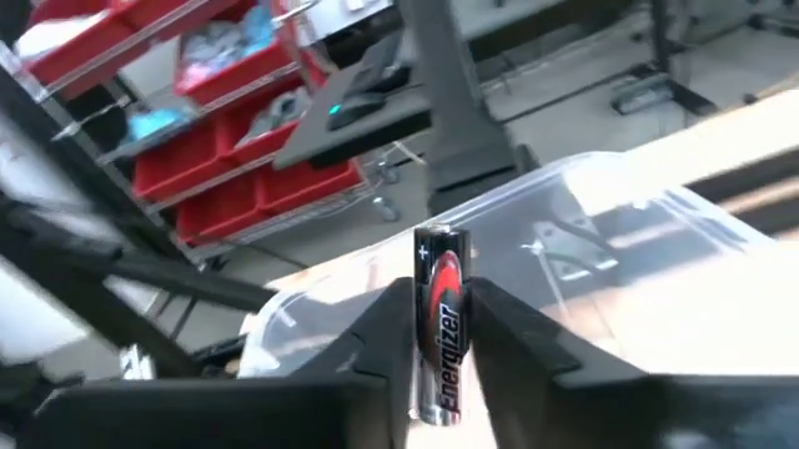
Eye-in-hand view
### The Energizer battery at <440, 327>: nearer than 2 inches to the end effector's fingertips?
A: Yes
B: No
A: Yes

